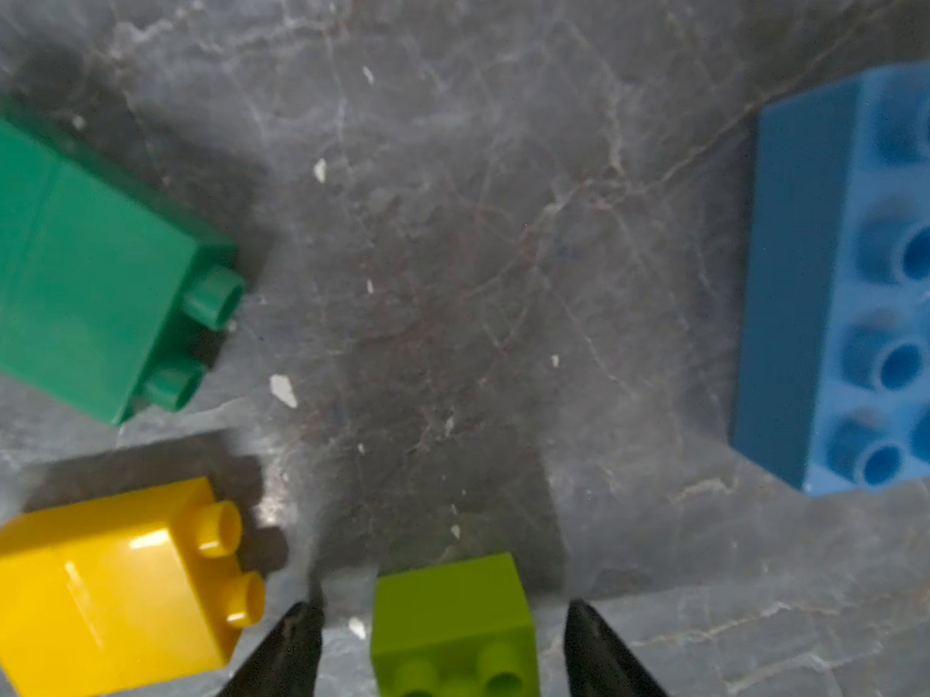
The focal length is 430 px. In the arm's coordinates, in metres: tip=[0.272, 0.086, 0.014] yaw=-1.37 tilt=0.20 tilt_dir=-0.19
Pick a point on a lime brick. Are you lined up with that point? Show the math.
Lime brick: pixel (455, 630)
Where the gripper would land: (450, 622)
Error right in the picture ≈ 0.000 m
Error up in the picture ≈ 0.009 m
Picture right, in the arm's axes = (cos(yaw), sin(yaw)) = (cos(-1.37), sin(-1.37)) = (0.199, -0.980)
Picture up, in the arm's axes = (-sin(yaw), cos(yaw)) = (0.980, 0.199)
Move = error right × picture right + error up × picture up = 0.000 × (0.199, -0.980) + 0.009 × (0.980, 0.199) = (0.009, 0.002) m
Goal = tip + move = (0.272, 0.086) + (0.009, 0.002) = (0.281, 0.088) m
Length of the move = √(0.009² + 0.002²) = 0.009 m
Lined up (within 0.02 m)? 0.009 < 0.02, so yes
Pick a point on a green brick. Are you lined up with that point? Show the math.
Green brick: pixel (26, 242)
Where the gripper would land: (450, 622)
Error right in the picture ≈ -0.060 m
Error up in the picture ≈ 0.075 m
Picture right, in the arm's axes = (cos(yaw), sin(yaw)) = (cos(-1.37), sin(-1.37)) = (0.199, -0.980)
Picture up, in the arm's axes = (-sin(yaw), cos(yaw)) = (0.980, 0.199)
Move = error right × picture right + error up × picture up = -0.060 × (0.199, -0.980) + 0.075 × (0.980, 0.199) = (0.062, 0.074) m
Goal = tip + move = (0.272, 0.086) + (0.062, 0.074) = (0.334, 0.160) m
Length of the move = √(0.062² + 0.074²) = 0.097 m
Lined up (within 0.02 m)? 0.097 ≥ 0.02, so no
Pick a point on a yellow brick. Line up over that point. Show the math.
Yellow brick: pixel (106, 591)
Where the gripper would land: (450, 622)
Error right in the picture ≈ -0.061 m
Error up in the picture ≈ 0.020 m
Picture right, in the arm's axes = (cos(yaw), sin(yaw)) = (cos(-1.37), sin(-1.37)) = (0.199, -0.980)
Picture up, in the arm's axes = (-sin(yaw), cos(yaw)) = (0.980, 0.199)
Move = error right × picture right + error up × picture up = -0.061 × (0.199, -0.980) + 0.020 × (0.980, 0.199) = (0.007, 0.064) m
Goal = tip + move = (0.272, 0.086) + (0.007, 0.064) = (0.279, 0.150) m
Length of the move = √(0.007² + 0.064²) = 0.064 m
Lined up before the move (within 0.02 m)? 0.064 ≥ 0.02, so no
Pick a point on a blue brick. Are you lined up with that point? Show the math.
Blue brick: pixel (888, 276)
Where the gripper would land: (450, 622)
Error right in the picture ≈ 0.063 m
Error up in the picture ≈ 0.072 m
Picture right, in the arm's axes = (cos(yaw), sin(yaw)) = (cos(-1.37), sin(-1.37)) = (0.199, -0.980)
Picture up, in the arm's axes = (-sin(yaw), cos(yaw)) = (0.980, 0.199)
Move = error right × picture right + error up × picture up = 0.063 × (0.199, -0.980) + 0.072 × (0.980, 0.199) = (0.083, -0.047) m
Goal = tip + move = (0.272, 0.086) + (0.083, -0.047) = (0.355, 0.039) m
Length of the move = √(0.083² + (-0.047)²) = 0.095 m
Lined up (within 0.02 m)? 0.095 ≥ 0.02, so no
